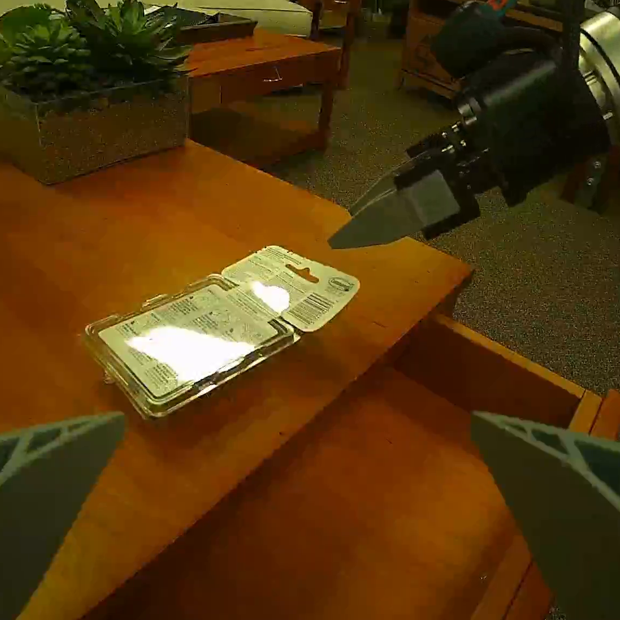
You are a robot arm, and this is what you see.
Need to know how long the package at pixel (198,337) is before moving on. Roughly 6.9 inches
